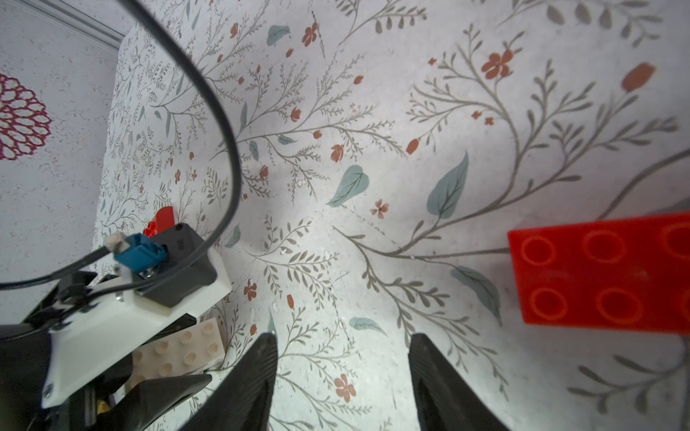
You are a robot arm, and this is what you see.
Q: Give the two-axis move, ignoring depth, that centers the gripper on the red studded plastic brick at 602,274. Answer in a sentence.
A: Correction is 7.9 centimetres to the right and 3.8 centimetres up.
Q: Tell me the distance from the camera to the red studded plastic brick at 602,274. Answer in a sentence.
A: The depth is 7.4 centimetres.
